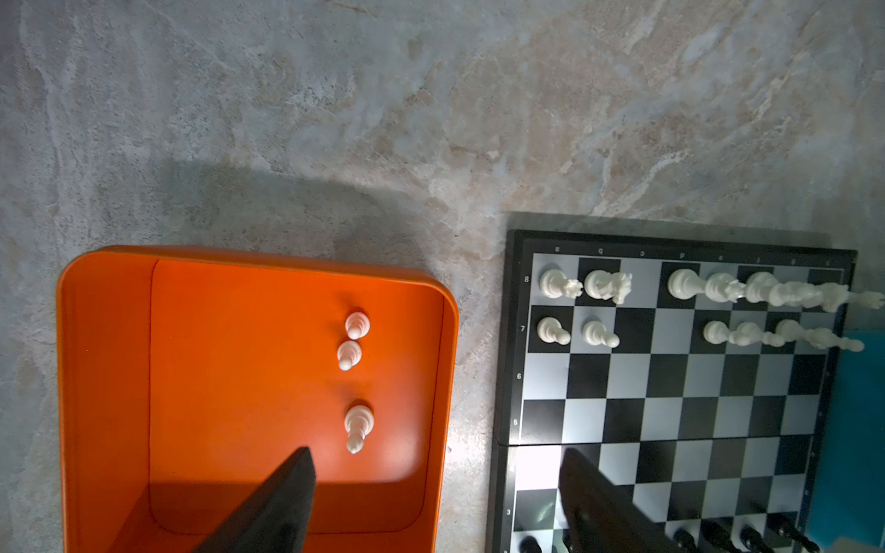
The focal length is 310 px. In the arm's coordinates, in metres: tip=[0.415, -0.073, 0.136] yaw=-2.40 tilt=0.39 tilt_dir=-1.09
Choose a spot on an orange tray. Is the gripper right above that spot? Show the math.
Orange tray: pixel (204, 381)
Spot straight below the gripper: (414, 345)
Offset right in the picture ~ -0.137 m
Offset up in the picture ~ -0.017 m
Picture right, in the arm's axes = (cos(yaw), sin(yaw)) = (cos(-2.40), sin(-2.40)) = (-0.737, -0.675)
Picture up, in the arm's axes = (-sin(yaw), cos(yaw)) = (0.675, -0.737)
Move = offset right * picture right + offset up * picture up = -0.137 * (-0.737, -0.675) + (-0.017) * (0.675, -0.737) = (0.089, 0.105) m
Target = tip + move = (0.415, -0.073) + (0.089, 0.105) = (0.504, 0.032) m
Distance to move = sqrt(0.089**2 + 0.105**2) = 0.138 m
Lined up (within 0.02 m)? 0.138 >= 0.02, so no
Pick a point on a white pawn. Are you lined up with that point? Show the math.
White pawn: pixel (597, 337)
Spot straight below the gripper: (414, 345)
Offset right in the picture ~ 0.122 m
Offset up in the picture ~ 0.006 m
Picture right, in the arm's axes = (cos(yaw), sin(yaw)) = (cos(-2.40), sin(-2.40)) = (-0.737, -0.675)
Picture up, in the arm's axes = (-sin(yaw), cos(yaw)) = (0.675, -0.737)
Move = offset right * picture right + offset up * picture up = 0.122 * (-0.737, -0.675) + 0.006 * (0.675, -0.737) = (-0.086, -0.087) m
Target = tip + move = (0.415, -0.073) + (-0.086, -0.087) = (0.329, -0.160) m
Distance to move = sqrt((-0.086)**2 + (-0.087)**2) = 0.122 m
Lined up (within 0.02 m)? 0.122 >= 0.02, so no
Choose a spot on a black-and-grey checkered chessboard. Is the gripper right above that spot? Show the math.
Black-and-grey checkered chessboard: pixel (696, 419)
Spot straight below the gripper: (414, 345)
Offset right in the picture ~ 0.216 m
Offset up in the picture ~ -0.061 m
Picture right, in the arm's axes = (cos(yaw), sin(yaw)) = (cos(-2.40), sin(-2.40)) = (-0.737, -0.675)
Picture up, in the arm's axes = (-sin(yaw), cos(yaw)) = (0.675, -0.737)
Move = offset right * picture right + offset up * picture up = 0.216 * (-0.737, -0.675) + (-0.061) * (0.675, -0.737) = (-0.200, -0.101) m
Target = tip + move = (0.415, -0.073) + (-0.200, -0.101) = (0.215, -0.174) m
Distance to move = sqrt((-0.200)**2 + (-0.101)**2) = 0.224 m
Lined up (within 0.02 m)? 0.224 >= 0.02, so no
